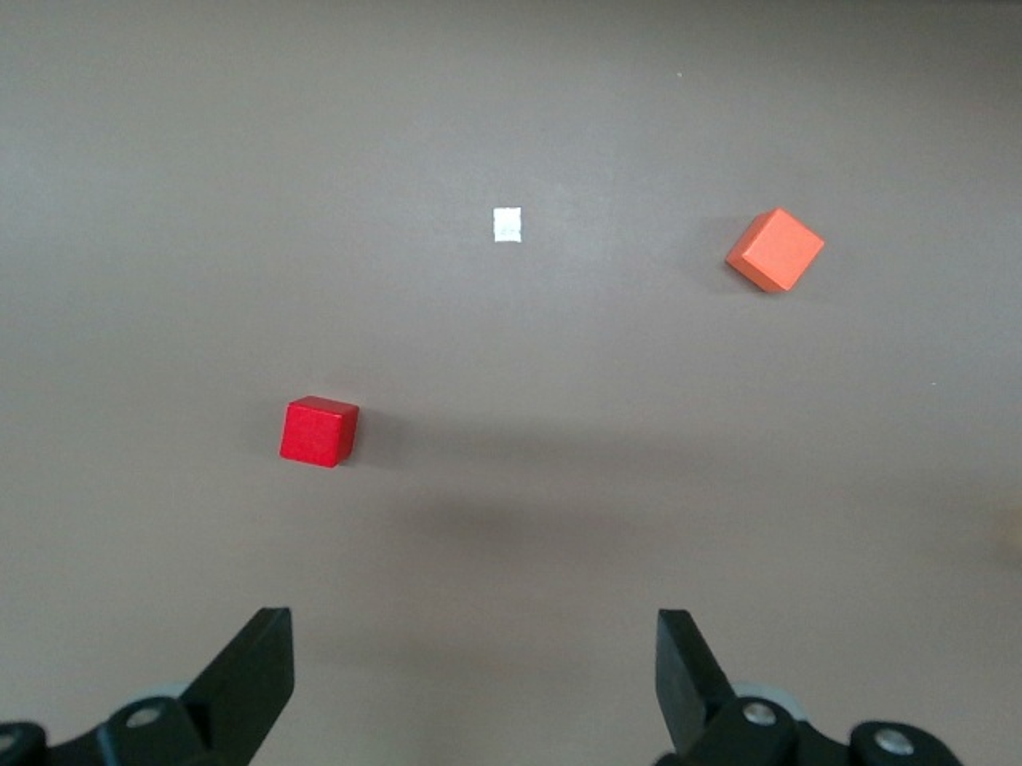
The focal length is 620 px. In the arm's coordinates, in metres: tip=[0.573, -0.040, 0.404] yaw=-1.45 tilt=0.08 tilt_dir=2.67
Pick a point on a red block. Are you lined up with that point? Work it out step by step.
Red block: pixel (318, 431)
Going straight down, the gripper lands at: (524, 388)
Gap right in the image: about -0.177 m
Gap up in the image: about -0.028 m
Image right, in the arm's axes = (cos(yaw), sin(yaw)) = (cos(-1.45), sin(-1.45)) = (0.121, -0.993)
Image up, in the arm's axes = (-sin(yaw), cos(yaw)) = (0.993, 0.121)
Move = gap right * image right + gap up * image up = -0.177 * (0.121, -0.993) + (-0.028) * (0.993, 0.121) = (-0.049, 0.172) m
Target = tip + move = (0.573, -0.040) + (-0.049, 0.172) = (0.524, 0.132) m
Length of the move = sqrt((-0.049)^2 + 0.172^2) = 0.179 m
Lined up (within 0.02 m)? 0.179 >= 0.02, so no
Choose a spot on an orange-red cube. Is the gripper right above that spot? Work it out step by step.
Orange-red cube: pixel (776, 252)
Going straight down, the gripper lands at: (524, 388)
Gap right in the image: about 0.208 m
Gap up in the image: about 0.116 m
Image right, in the arm's axes = (cos(yaw), sin(yaw)) = (cos(-1.45), sin(-1.45)) = (0.121, -0.993)
Image up, in the arm's axes = (-sin(yaw), cos(yaw)) = (0.993, 0.121)
Move = gap right * image right + gap up * image up = 0.208 * (0.121, -0.993) + 0.116 * (0.993, 0.121) = (0.140, -0.193) m
Target = tip + move = (0.573, -0.040) + (0.140, -0.193) = (0.713, -0.233) m
Length of the move = sqrt(0.140^2 + (-0.193)^2) = 0.238 m
Lined up (within 0.02 m)? 0.238 >= 0.02, so no
